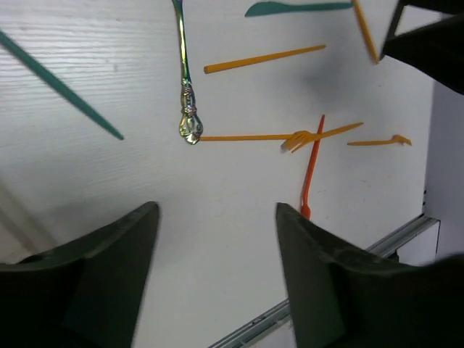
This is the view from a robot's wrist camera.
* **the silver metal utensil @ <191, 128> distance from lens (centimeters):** 30
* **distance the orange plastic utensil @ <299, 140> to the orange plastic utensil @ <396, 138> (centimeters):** 26
